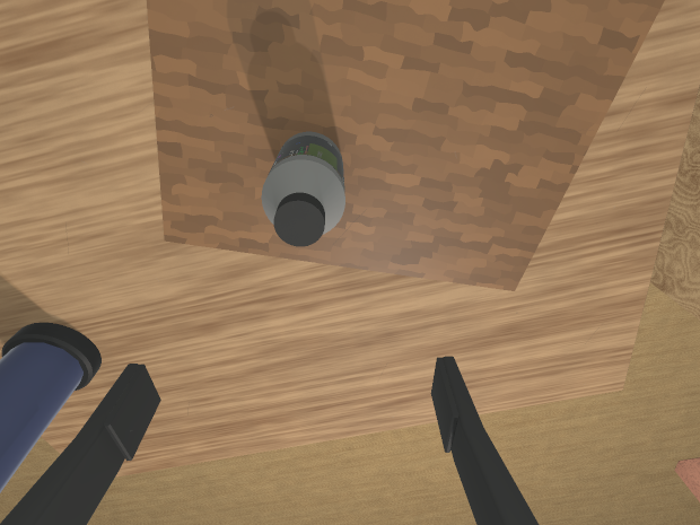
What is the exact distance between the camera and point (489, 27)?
269mm

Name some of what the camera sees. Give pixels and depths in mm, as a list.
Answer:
- bottle (305,189): 223 mm

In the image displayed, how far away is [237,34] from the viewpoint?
0.266 metres

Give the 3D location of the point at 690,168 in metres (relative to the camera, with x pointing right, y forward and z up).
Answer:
(0.496, 0.530, 0.137)

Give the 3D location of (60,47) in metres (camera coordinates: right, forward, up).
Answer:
(-0.211, 0.267, 0.156)

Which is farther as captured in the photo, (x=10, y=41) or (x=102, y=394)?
(x=102, y=394)

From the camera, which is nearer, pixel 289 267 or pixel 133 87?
pixel 133 87

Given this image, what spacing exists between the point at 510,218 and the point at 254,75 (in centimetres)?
25.9

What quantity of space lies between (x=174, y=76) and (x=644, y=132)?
39.0 cm

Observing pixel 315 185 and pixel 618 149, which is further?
pixel 618 149

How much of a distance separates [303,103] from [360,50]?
0.058 metres

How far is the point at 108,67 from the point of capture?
0.902ft

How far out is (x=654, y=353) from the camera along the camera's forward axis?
4.533 ft

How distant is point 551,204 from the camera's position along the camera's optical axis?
34.5 cm

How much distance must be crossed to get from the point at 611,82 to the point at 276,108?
269 mm

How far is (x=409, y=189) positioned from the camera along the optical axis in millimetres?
332

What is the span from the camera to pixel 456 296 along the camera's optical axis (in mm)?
399

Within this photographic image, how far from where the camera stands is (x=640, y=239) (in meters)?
0.370
